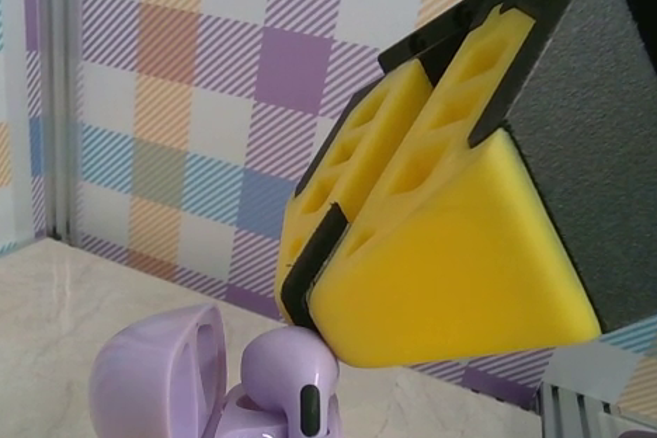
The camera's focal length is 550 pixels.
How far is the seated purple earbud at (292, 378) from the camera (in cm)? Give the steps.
Actual size ~ 1.8 cm
Edges: (265, 334), (326, 433)
Apparent size = sqrt((326 - 265)**2 + (433 - 334)**2) = 116 px
Distance from the camera = focal length * actual size / apparent size = 550 * 1.8 / 116 = 8.5 cm
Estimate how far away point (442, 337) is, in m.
0.085
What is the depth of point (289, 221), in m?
0.121
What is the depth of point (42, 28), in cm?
73.7
